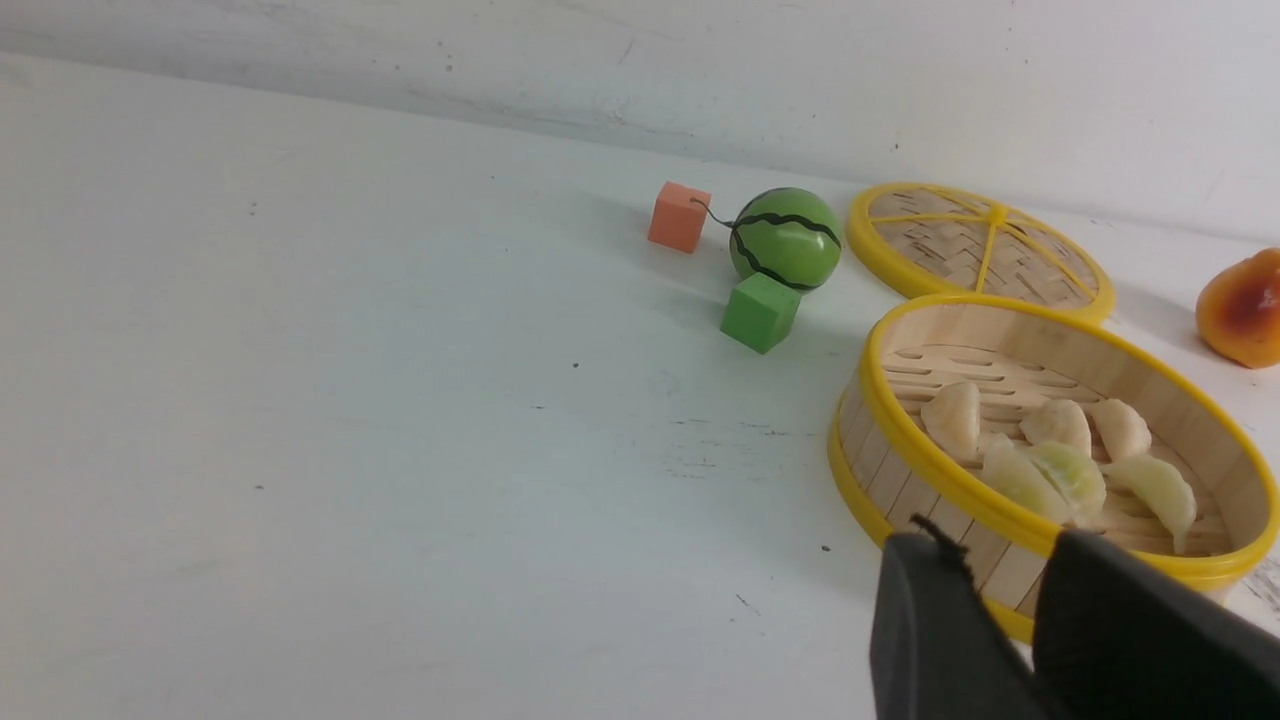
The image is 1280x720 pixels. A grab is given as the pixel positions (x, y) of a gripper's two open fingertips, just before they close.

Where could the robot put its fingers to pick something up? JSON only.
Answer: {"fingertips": [[715, 303], [807, 343]]}

